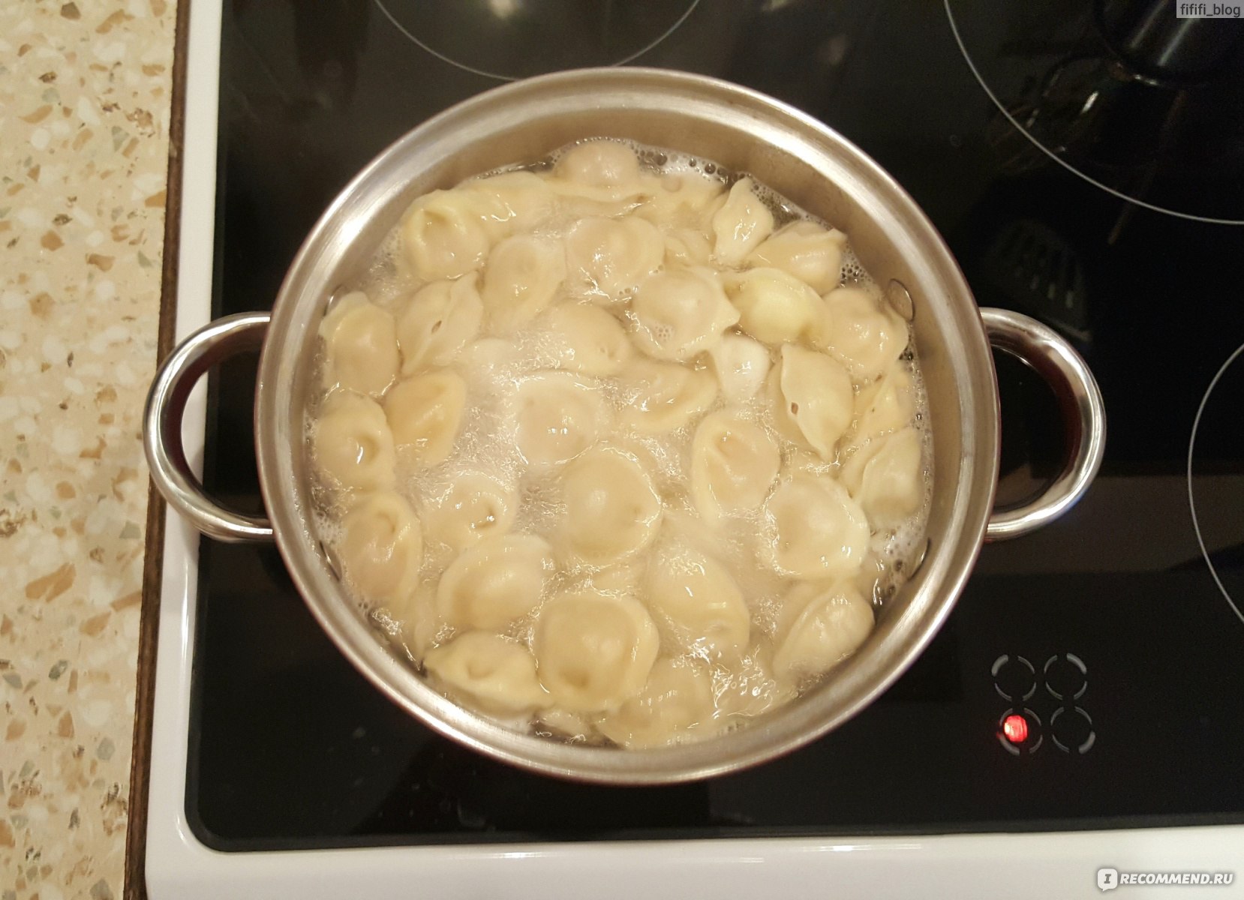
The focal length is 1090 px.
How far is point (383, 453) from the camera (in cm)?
38.0
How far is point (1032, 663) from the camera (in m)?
0.40
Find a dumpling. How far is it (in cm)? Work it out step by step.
Position in the image: (593, 649)
Edge pixels: (536, 663), (657, 634)
Span in pixels = √((657 − 536)² + (663 − 634)²) = 124 px
Real span ≈ 4.2 cm
Distance from the camera = focal length × real span / span in pixels = 1090 × 4.2 / 124 = 36.9 cm
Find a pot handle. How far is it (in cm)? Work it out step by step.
Position in the image: (170, 424)
Edge pixels: (196, 526), (205, 325)
Span in pixels = √((205 − 196)² + (526 − 325)²) = 201 px
Real span ≈ 6.4 cm
Distance from the camera = focal length × real span / span in pixels = 1090 × 6.4 / 201 = 34.7 cm
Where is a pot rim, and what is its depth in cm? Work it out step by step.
Position in the image: (773, 724)
Edge pixels: (260, 355), (987, 520)
Span in pixels = √((987 − 260)² + (520 − 355)²) = 745 px
Real span ≈ 24.8 cm
Distance from the camera = focal length × real span / span in pixels = 1090 × 24.8 / 745 = 36.3 cm
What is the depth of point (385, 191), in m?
0.39
